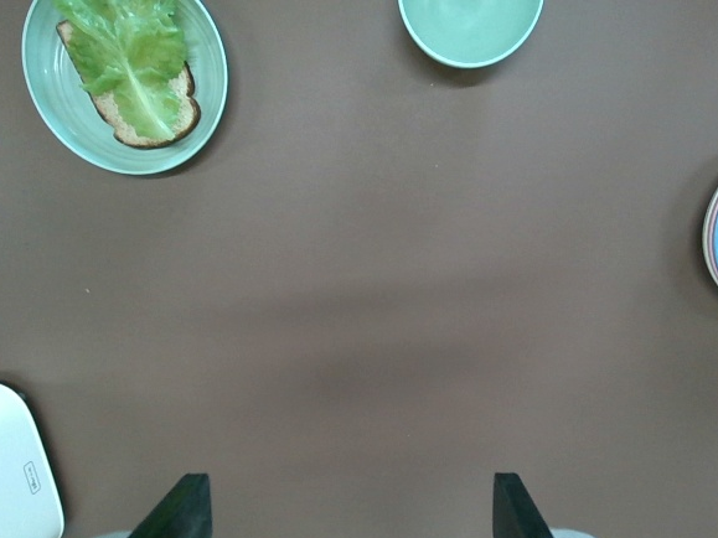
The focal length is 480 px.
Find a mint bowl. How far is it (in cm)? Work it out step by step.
Location: (469, 27)
Endpoints: (411, 34), (528, 34)
Size in the image = 528 - 411 = 117 px
True size: about 11.0 cm
Depth = focal length * true size / size in the image = 480 * 11.0 / 117 = 45.1 cm
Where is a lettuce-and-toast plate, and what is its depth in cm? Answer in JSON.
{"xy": [125, 77], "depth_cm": 46.3}
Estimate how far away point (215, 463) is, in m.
0.597
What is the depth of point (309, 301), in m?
0.550
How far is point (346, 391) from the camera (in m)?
0.576
